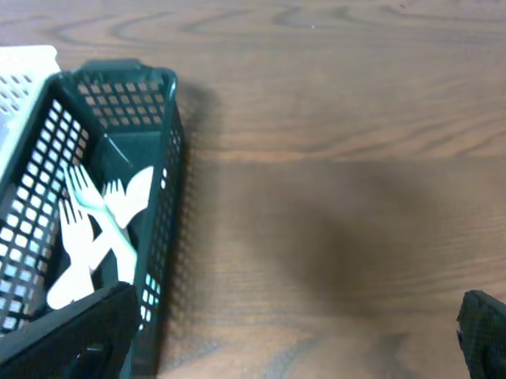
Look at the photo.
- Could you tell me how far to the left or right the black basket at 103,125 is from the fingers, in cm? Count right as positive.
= -21.9
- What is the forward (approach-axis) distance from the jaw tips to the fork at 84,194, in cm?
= 22.4
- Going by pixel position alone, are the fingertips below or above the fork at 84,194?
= below
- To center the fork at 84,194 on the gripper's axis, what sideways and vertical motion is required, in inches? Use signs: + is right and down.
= -8.1, 2.8
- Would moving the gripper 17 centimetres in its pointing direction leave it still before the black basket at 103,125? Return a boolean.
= true
